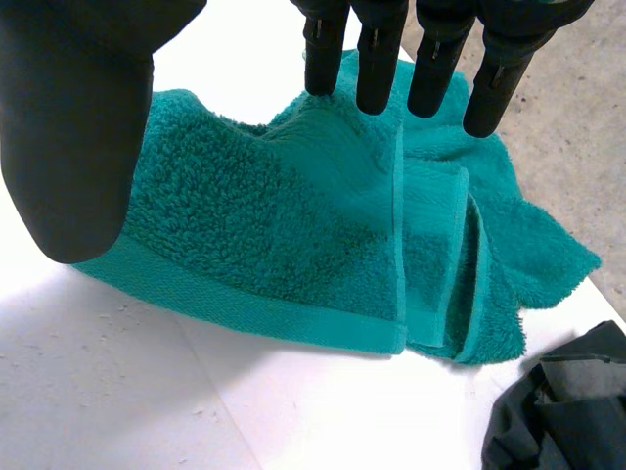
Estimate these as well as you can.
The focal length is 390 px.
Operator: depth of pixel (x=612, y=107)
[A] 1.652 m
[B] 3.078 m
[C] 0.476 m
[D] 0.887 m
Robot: C
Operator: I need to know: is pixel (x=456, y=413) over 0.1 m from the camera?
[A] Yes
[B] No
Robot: A
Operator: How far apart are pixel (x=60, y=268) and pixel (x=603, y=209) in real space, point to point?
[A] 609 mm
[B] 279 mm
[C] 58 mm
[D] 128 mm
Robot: A
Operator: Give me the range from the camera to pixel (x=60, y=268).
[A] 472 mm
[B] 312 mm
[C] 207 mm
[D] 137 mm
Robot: D
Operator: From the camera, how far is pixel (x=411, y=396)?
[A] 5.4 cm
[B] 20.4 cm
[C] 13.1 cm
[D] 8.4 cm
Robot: B
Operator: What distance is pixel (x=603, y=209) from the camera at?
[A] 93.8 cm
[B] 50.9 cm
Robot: B
